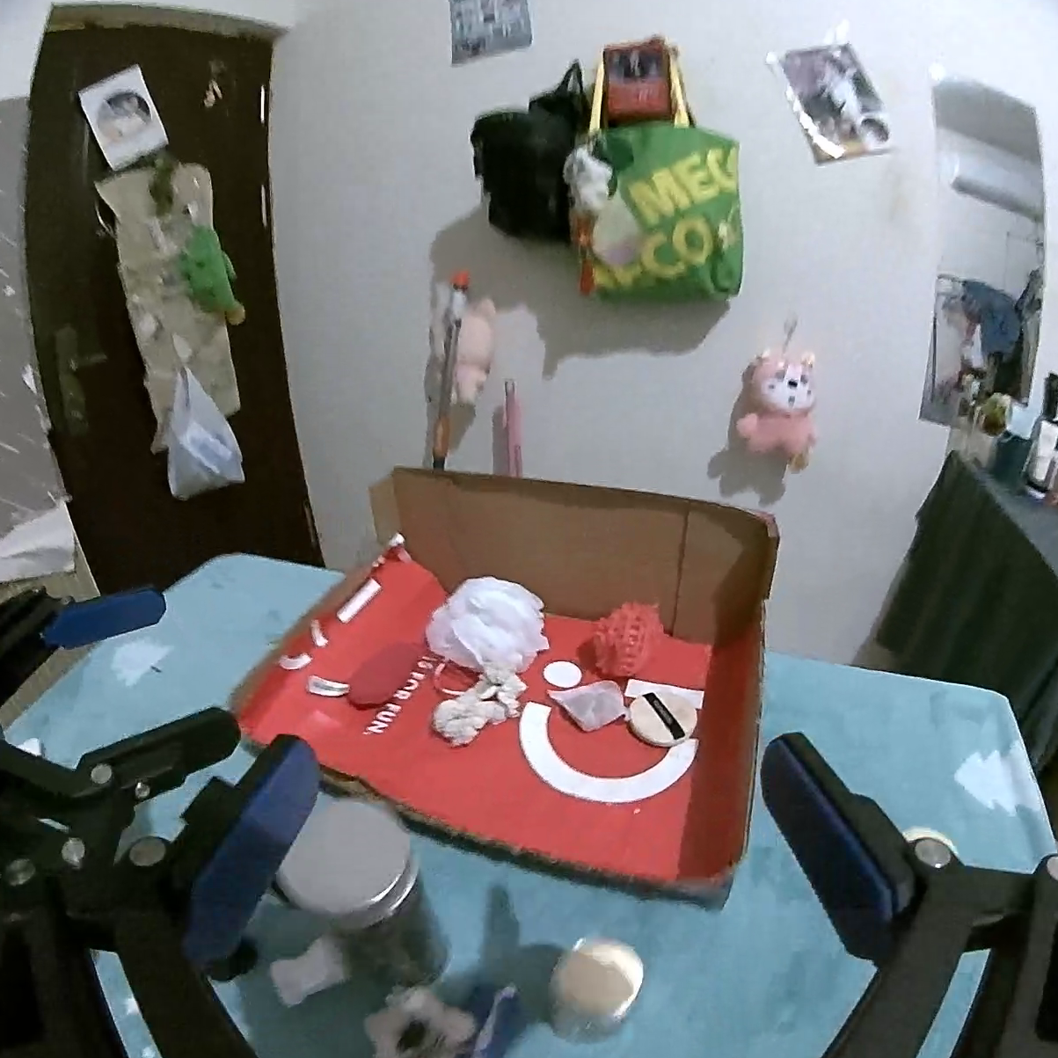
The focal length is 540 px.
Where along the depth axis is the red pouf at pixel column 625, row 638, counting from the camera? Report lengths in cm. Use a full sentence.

In this image, the depth of the red pouf at pixel column 625, row 638 is roughly 41.3 cm.

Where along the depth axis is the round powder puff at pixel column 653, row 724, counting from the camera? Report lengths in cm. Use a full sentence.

In this image, the depth of the round powder puff at pixel column 653, row 724 is roughly 39.2 cm.

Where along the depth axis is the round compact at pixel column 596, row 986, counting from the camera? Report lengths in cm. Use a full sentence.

In this image, the depth of the round compact at pixel column 596, row 986 is roughly 17.9 cm.

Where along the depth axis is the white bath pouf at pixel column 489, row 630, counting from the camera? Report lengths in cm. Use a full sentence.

In this image, the depth of the white bath pouf at pixel column 489, row 630 is roughly 42.6 cm.

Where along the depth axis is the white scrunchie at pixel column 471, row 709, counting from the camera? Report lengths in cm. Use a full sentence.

In this image, the depth of the white scrunchie at pixel column 471, row 709 is roughly 38.5 cm.

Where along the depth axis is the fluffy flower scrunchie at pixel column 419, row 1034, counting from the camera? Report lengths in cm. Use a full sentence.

In this image, the depth of the fluffy flower scrunchie at pixel column 419, row 1034 is roughly 19.7 cm.

